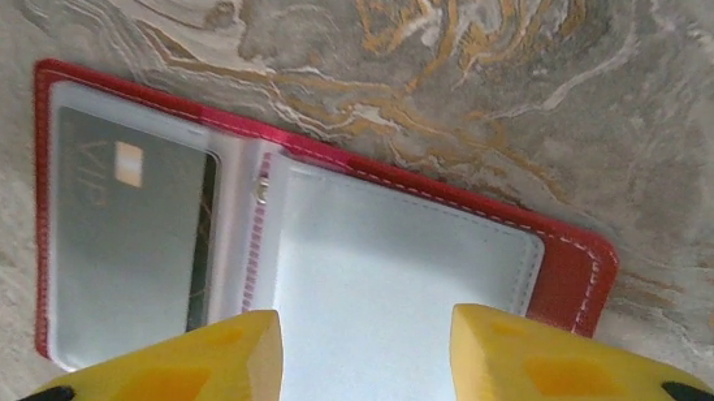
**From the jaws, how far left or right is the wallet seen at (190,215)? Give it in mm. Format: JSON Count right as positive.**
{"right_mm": -45}

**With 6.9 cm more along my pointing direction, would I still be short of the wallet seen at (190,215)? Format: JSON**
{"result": false}

